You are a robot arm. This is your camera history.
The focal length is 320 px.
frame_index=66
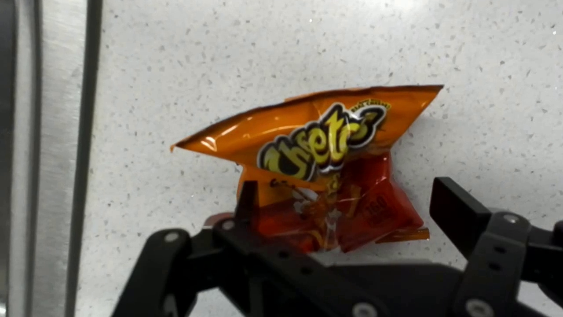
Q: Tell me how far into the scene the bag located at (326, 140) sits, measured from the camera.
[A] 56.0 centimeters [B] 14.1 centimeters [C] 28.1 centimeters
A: B
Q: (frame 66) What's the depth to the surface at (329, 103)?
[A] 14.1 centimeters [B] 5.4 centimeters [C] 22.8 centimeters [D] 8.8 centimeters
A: A
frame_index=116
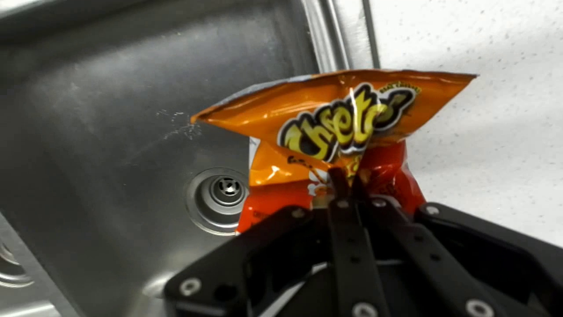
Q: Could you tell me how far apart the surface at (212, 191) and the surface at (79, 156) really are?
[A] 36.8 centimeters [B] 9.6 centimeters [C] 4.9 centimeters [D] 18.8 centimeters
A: D
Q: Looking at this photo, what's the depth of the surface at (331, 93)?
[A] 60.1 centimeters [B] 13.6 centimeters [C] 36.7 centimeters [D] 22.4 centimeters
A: B
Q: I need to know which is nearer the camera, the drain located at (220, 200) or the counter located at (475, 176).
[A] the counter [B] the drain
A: A
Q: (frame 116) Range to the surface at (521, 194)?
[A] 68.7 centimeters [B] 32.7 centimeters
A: B
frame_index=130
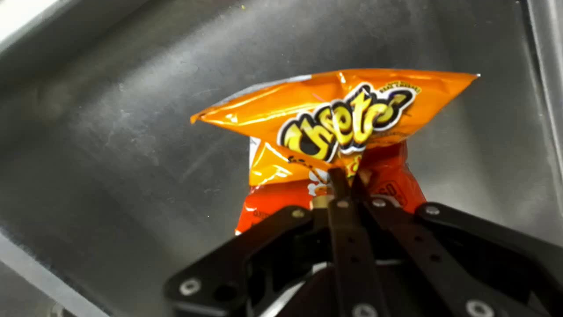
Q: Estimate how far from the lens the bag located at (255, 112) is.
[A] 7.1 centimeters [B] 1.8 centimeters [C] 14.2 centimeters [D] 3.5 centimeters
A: C
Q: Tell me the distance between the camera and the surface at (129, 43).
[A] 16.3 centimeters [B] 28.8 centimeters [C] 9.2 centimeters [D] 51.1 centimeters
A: B
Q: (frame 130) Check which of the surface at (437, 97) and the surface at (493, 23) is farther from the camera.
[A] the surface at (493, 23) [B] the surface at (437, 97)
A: A
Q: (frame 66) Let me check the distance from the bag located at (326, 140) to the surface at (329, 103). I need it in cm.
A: 1.7 centimeters
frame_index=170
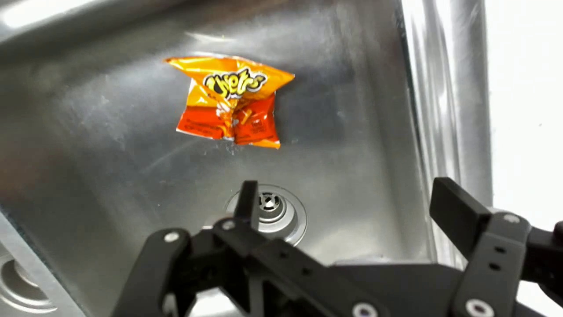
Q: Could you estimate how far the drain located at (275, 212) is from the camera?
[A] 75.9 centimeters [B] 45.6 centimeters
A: B
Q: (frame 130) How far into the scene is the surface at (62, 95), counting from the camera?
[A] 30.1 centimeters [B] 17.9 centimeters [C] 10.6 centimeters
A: A
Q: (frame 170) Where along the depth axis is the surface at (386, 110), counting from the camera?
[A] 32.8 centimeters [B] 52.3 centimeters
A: A
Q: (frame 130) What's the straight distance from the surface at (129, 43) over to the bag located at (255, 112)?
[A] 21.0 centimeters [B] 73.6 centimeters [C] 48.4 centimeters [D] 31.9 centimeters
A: A
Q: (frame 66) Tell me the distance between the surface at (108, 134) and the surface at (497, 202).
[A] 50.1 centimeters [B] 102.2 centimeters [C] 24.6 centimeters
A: C
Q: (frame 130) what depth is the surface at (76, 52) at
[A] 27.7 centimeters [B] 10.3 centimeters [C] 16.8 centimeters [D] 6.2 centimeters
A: A
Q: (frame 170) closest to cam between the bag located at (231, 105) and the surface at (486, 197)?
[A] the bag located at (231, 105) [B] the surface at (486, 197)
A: B
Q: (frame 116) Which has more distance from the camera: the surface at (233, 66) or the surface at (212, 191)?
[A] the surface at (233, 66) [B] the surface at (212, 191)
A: B
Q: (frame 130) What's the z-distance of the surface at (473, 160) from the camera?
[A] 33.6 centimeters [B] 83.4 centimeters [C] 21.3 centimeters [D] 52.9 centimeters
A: A
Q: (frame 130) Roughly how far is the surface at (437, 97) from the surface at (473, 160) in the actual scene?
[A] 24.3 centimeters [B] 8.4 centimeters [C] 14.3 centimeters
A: A
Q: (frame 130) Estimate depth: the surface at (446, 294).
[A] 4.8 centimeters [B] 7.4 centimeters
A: B
